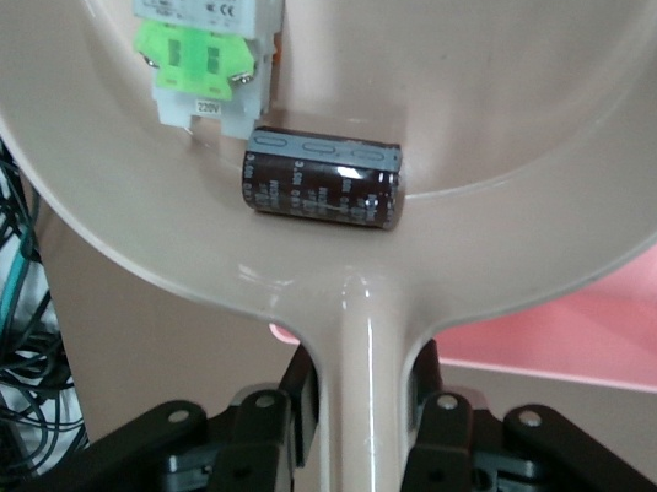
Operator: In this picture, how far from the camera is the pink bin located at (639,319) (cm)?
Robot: 38.6
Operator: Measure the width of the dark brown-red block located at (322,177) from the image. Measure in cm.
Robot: 3.1
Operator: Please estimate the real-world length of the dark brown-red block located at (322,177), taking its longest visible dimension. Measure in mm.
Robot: 56
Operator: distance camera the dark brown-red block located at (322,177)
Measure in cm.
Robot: 16.9
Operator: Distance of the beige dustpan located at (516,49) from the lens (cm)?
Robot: 17.3
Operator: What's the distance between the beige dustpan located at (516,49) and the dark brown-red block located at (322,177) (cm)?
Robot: 8.4
